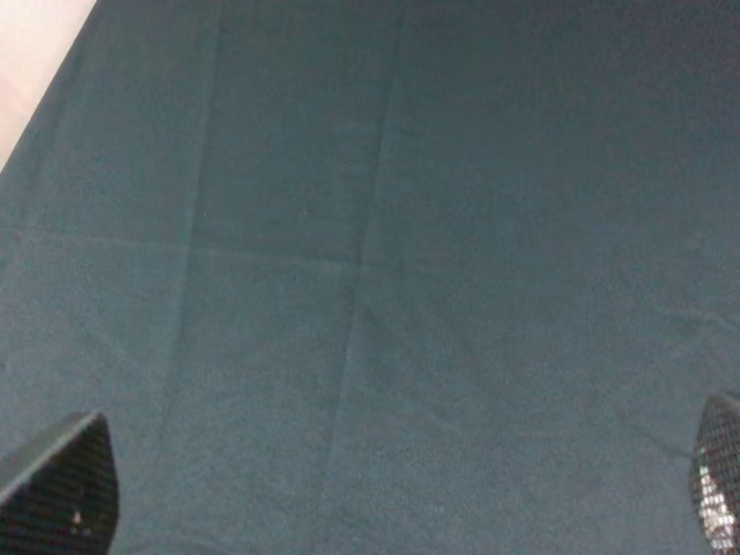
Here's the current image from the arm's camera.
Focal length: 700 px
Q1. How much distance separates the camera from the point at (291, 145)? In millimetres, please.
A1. 461 millimetres

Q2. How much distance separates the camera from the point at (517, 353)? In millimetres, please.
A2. 391 millimetres

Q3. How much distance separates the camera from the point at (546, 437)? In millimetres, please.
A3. 367 millimetres

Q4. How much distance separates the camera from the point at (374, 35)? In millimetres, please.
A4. 523 millimetres

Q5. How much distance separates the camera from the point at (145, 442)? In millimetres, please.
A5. 351 millimetres

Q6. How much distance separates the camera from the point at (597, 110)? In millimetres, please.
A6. 497 millimetres

